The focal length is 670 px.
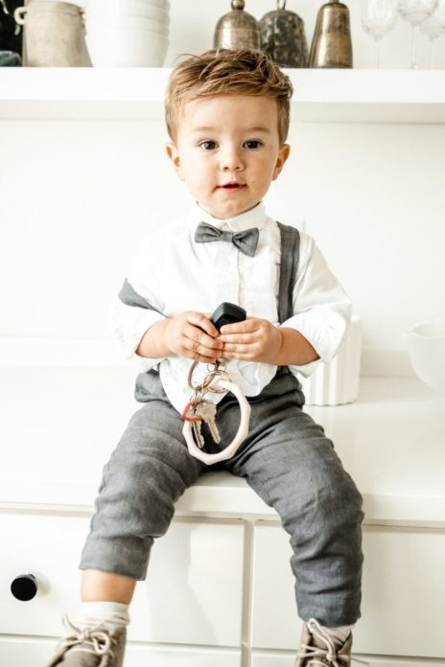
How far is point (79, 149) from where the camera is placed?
135cm

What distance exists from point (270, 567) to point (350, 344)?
475 mm

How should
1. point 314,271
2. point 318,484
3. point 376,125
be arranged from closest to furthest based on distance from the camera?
point 318,484
point 314,271
point 376,125

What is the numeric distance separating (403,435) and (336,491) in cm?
30

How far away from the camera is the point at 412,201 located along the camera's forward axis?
1343 millimetres

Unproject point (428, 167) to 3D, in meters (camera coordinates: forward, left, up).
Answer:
(1.33, -0.41, 0.33)

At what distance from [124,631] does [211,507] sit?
168mm

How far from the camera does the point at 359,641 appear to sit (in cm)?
84

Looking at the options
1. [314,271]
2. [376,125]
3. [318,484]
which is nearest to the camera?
[318,484]

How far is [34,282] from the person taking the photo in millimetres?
1398

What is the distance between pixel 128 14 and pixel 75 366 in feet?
2.24

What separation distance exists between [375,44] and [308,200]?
1.04ft

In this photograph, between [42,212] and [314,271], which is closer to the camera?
[314,271]

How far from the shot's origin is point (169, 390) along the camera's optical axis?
905mm

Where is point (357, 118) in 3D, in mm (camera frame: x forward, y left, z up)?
(1270, -255, 409)

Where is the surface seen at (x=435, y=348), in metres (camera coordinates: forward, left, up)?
(1.02, -0.32, -0.02)

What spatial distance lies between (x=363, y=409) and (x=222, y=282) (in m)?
0.41

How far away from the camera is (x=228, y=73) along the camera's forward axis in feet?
2.70

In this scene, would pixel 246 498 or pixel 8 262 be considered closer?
pixel 246 498

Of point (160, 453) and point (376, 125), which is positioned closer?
point (160, 453)

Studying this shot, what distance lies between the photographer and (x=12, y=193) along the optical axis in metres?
1.37

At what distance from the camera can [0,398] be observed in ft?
3.74

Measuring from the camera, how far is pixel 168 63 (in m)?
1.29
